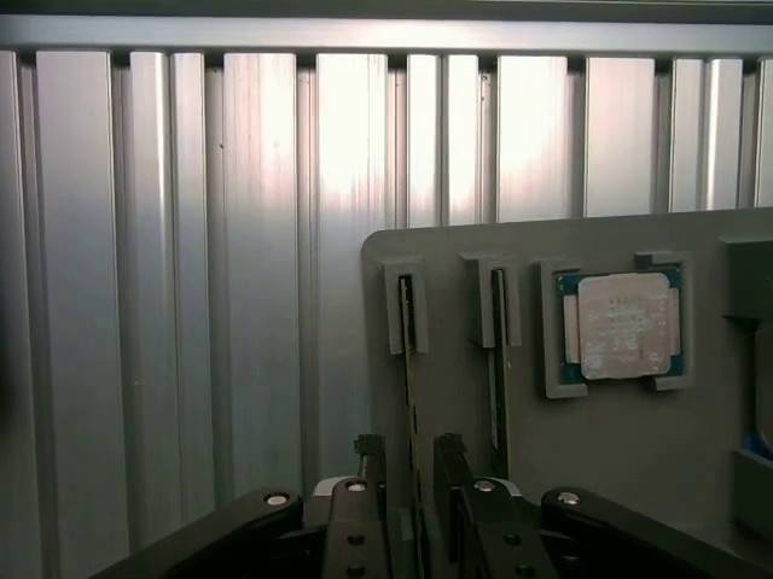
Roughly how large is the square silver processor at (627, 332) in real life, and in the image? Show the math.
True span ≈ 4.3 cm
Edge pixels: (625, 274), (629, 377)
Span in pixels = sqrt((629 - 625)^2 + (377 - 274)^2) = 103 px
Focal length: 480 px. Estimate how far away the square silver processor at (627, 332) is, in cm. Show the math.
Depth = focal length * true span / span in pixels = 480 * 4.3 / 103 = 20.0 cm
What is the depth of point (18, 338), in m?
0.207
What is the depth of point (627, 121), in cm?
21.2
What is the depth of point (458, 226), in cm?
20.6
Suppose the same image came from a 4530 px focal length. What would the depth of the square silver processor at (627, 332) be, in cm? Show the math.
Depth = focal length * true span / span in pixels = 4530 * 4.3 / 103 = 189.1 cm
